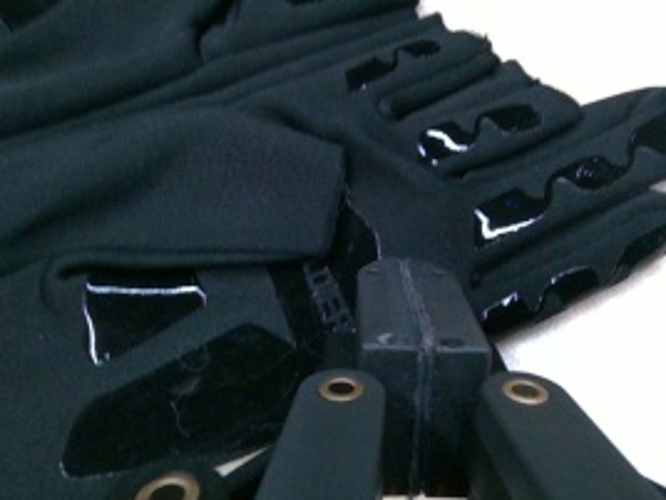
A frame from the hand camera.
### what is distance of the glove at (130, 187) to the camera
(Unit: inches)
5.2 in.

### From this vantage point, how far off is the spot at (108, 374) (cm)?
11.4 cm.

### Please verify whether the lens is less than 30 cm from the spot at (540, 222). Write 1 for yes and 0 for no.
1

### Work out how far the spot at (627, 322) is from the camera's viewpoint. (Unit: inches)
5.0 in.

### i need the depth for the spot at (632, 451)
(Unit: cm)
11.4 cm.

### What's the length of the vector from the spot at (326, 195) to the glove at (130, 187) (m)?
0.047 m.

